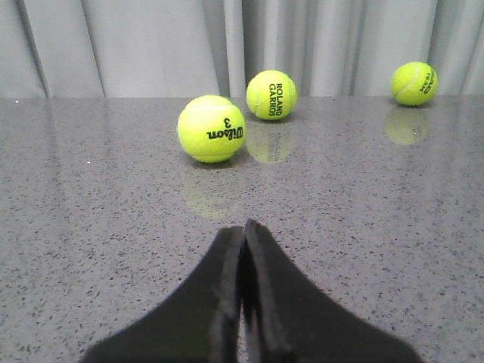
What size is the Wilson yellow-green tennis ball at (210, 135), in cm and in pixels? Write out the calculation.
Physical size ≈ 6.6 cm
Edge pixels: (210, 95), (210, 162)
Apparent size = 162 - 95 = 67 px
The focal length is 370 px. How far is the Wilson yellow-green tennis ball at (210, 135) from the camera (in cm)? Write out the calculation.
Depth = focal length * physical size / apparent size = 370 * 6.6 / 67 = 36.4 cm
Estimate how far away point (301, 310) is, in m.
0.071
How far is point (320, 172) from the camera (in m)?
0.363
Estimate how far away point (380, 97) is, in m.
0.630
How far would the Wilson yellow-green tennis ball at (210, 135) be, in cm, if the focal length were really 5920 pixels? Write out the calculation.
Depth = focal length * physical size / apparent size = 5920 * 6.6 / 67 = 583.2 cm
